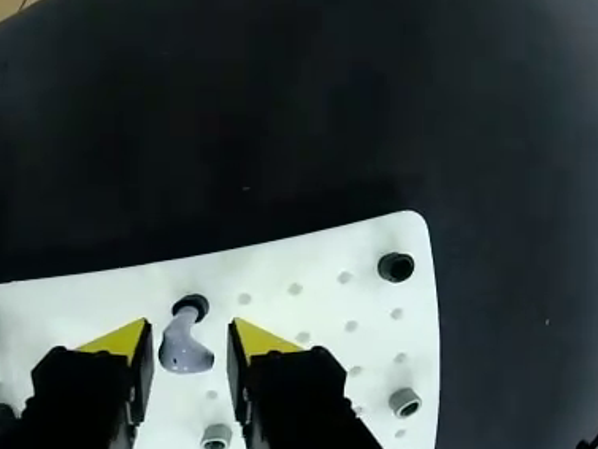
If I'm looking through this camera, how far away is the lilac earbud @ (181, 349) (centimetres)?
Around 8.7 centimetres.

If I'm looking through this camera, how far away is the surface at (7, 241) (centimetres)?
Around 12.5 centimetres.

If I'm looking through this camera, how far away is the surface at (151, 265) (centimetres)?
Around 12.3 centimetres.

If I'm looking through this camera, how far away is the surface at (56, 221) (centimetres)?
Around 12.8 centimetres.

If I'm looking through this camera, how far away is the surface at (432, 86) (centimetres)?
Around 14.4 centimetres.

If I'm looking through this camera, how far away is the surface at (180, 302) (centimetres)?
Around 11.5 centimetres.

